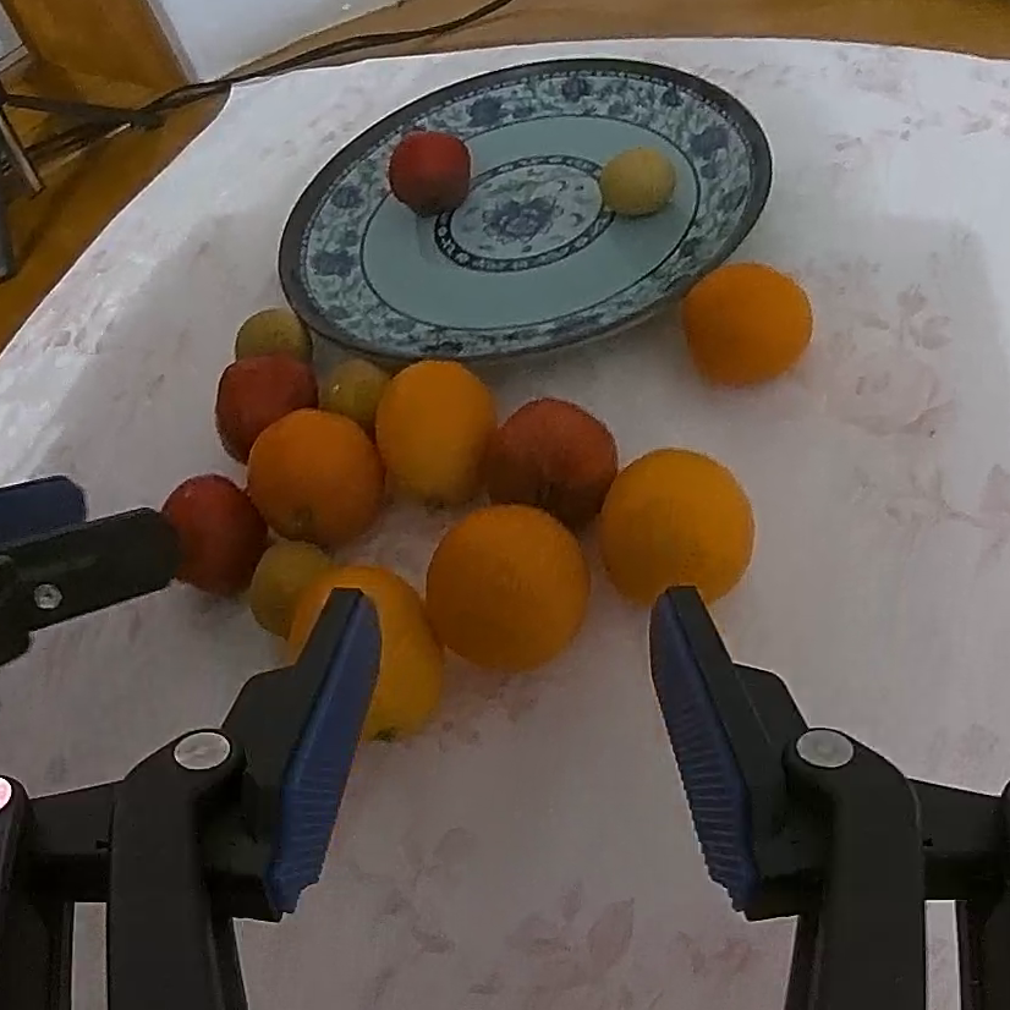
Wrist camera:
Quick check: width of the yellow fruit @ [506, 576]?
Options: 0.07 metres | 0.03 metres
Answer:
0.03 metres
What's the distance to the small tripod @ [4, 163] from the camera position?
Options: 0.39 metres | 0.72 metres
Answer:
0.39 metres
